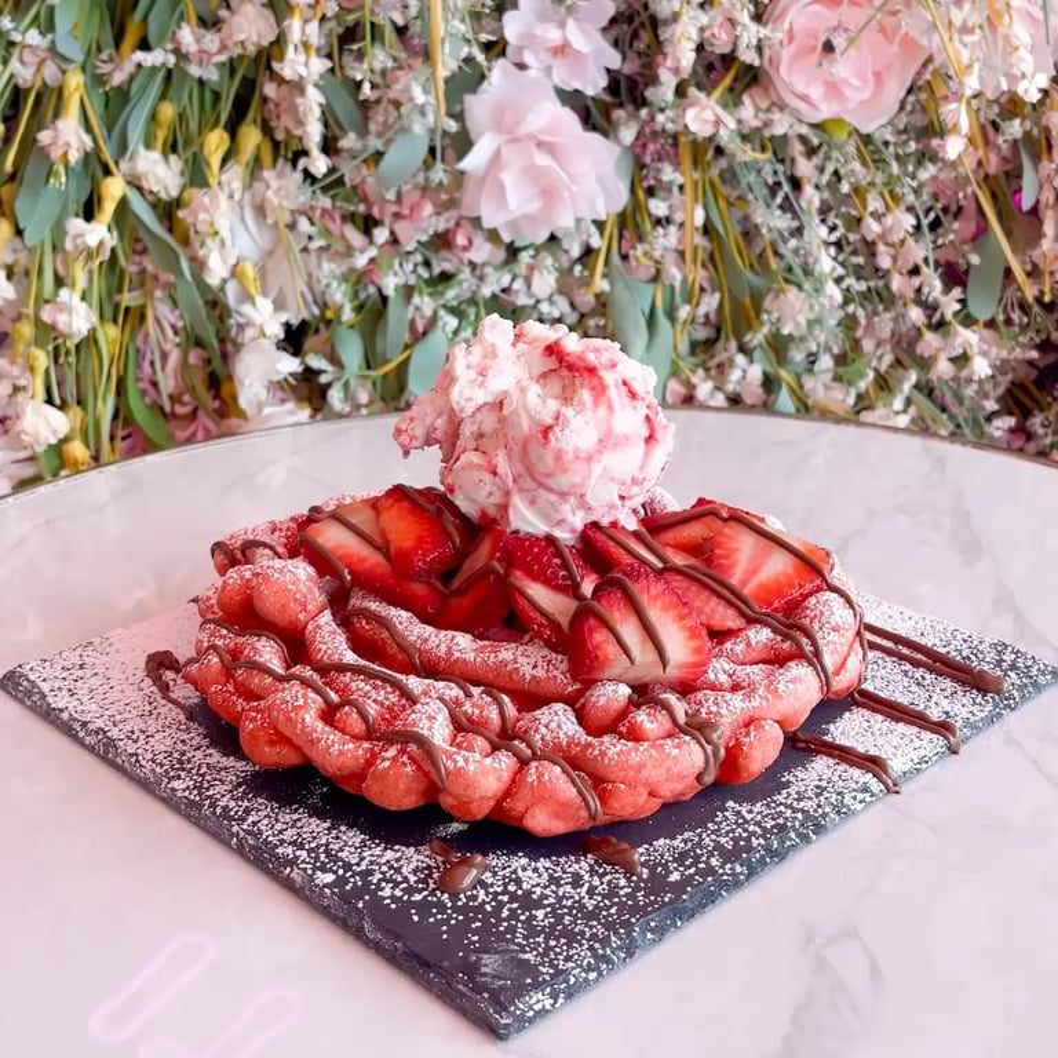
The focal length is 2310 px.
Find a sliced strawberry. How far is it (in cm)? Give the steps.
Location: (364, 558)
Endpoints: (313, 522), (436, 612)
Span in pixels = sqrt((436 - 313)**2 + (612 - 522)**2) = 152 px
True span ~ 4.1 cm
Depth = focal length * true span / span in pixels = 2310 * 4.1 / 152 = 62.3 cm
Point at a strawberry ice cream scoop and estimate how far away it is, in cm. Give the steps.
Location: (543, 429)
Endpoints: (405, 412), (670, 453)
Span in pixels = sqrt((670 - 405)**2 + (453 - 412)**2) = 268 px
True span ~ 7.0 cm
Depth = focal length * true span / span in pixels = 2310 * 7.0 / 268 = 60.3 cm
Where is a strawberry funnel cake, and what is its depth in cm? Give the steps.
Location: (535, 615)
Endpoints: (199, 604), (998, 681)
Span in pixels = sqrt((998 - 199)**2 + (681 - 604)**2) = 803 px
True span ~ 20.7 cm
Depth = focal length * true span / span in pixels = 2310 * 20.7 / 803 = 59.5 cm
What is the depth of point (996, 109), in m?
0.919
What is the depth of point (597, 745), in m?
0.547
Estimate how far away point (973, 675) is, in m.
0.619
